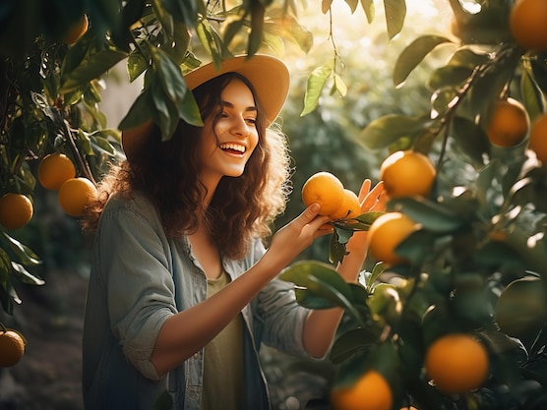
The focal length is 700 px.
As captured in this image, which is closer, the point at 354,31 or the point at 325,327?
the point at 325,327

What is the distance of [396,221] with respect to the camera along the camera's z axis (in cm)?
75

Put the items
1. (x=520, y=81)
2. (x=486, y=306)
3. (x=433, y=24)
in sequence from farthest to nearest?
(x=433, y=24) > (x=520, y=81) > (x=486, y=306)

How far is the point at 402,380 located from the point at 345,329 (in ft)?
1.85

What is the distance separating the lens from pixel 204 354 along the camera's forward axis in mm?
1616

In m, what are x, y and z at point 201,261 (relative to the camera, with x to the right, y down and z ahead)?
(-0.17, 0.13, 1.65)

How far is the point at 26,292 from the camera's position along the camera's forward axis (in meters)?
4.54

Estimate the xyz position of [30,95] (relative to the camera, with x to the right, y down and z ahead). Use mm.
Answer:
(-497, -224, 1441)

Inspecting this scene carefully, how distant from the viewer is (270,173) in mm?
1793

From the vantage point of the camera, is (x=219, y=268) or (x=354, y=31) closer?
(x=219, y=268)

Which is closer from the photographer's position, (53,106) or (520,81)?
(520,81)

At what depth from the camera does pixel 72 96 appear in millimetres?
1332

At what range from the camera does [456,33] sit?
2.66 ft

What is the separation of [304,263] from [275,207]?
1049 mm

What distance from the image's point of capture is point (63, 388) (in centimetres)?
372

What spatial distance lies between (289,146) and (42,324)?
7.90 feet

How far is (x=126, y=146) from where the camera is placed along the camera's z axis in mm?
1613

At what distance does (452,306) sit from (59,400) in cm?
320

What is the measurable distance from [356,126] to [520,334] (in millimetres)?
2305

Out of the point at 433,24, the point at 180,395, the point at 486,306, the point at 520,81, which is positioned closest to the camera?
the point at 486,306

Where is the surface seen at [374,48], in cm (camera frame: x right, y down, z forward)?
(55, -85, 384)

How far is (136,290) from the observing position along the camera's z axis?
1.36 m

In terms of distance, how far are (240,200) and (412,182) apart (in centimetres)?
102
